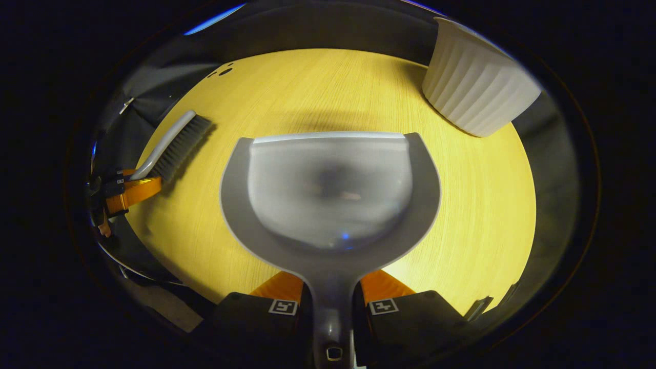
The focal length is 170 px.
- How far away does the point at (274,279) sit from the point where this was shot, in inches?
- 4.0 in or so.
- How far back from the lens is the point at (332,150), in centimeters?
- Looks like 17.0 cm.
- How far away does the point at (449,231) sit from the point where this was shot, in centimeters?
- That's 16.4 cm.
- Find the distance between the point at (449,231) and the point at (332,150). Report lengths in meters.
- Straight line: 0.188 m.
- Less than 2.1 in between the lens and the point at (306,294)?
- no
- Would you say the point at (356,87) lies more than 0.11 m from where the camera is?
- yes
